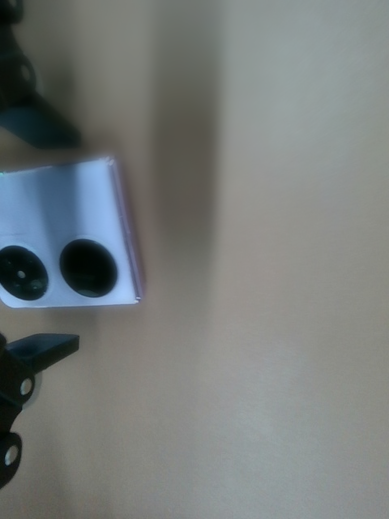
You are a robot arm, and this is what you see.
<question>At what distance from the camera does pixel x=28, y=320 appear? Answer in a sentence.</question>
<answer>From the lens, pixel x=28, y=320 is about 7.8 inches away.</answer>
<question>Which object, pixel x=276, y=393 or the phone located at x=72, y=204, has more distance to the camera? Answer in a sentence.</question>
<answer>As for pixel x=276, y=393 and the phone located at x=72, y=204, the farther away is pixel x=276, y=393.</answer>
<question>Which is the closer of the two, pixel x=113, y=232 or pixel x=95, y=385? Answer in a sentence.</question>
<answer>Between pixel x=113, y=232 and pixel x=95, y=385, the one closer to the camera is pixel x=113, y=232.</answer>
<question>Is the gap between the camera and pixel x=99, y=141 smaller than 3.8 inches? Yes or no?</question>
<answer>no</answer>
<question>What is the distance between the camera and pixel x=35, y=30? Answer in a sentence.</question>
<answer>The depth at pixel x=35, y=30 is 5.5 inches.</answer>
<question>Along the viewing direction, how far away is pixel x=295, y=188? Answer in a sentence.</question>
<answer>Relative to the camera, pixel x=295, y=188 sits at a depth of 5.6 inches.</answer>
